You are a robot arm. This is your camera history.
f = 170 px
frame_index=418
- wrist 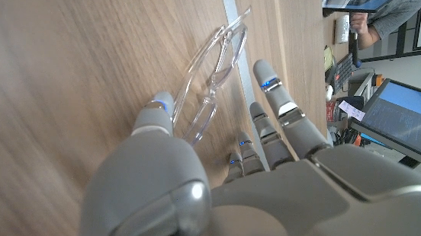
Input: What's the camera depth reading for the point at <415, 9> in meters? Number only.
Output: 1.032
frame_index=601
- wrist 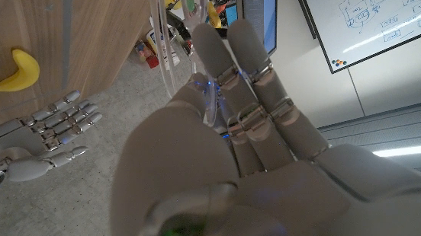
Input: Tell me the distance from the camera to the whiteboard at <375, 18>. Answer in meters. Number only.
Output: 1.367
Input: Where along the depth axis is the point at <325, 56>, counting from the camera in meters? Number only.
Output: 1.652
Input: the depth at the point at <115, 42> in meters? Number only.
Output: 0.617
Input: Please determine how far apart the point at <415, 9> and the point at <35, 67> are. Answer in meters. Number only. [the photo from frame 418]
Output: 1.737
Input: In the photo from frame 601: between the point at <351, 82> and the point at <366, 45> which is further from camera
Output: point at <351, 82>
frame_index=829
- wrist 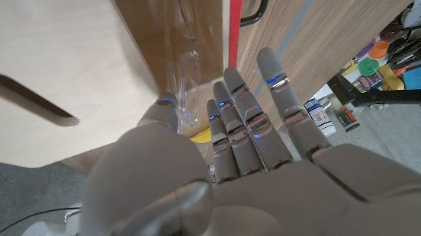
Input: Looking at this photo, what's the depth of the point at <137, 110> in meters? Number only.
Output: 0.158
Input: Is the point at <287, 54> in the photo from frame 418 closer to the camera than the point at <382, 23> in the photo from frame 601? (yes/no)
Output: Yes.
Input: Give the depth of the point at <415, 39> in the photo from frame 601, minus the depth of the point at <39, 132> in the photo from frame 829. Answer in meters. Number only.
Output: 1.164
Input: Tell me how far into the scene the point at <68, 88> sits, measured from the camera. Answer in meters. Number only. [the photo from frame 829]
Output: 0.114
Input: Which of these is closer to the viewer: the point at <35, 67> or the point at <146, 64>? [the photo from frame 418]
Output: point at <35, 67>
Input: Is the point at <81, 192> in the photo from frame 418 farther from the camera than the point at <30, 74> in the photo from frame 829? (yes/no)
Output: Yes.
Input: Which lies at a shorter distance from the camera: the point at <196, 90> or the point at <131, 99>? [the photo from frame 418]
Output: point at <131, 99>
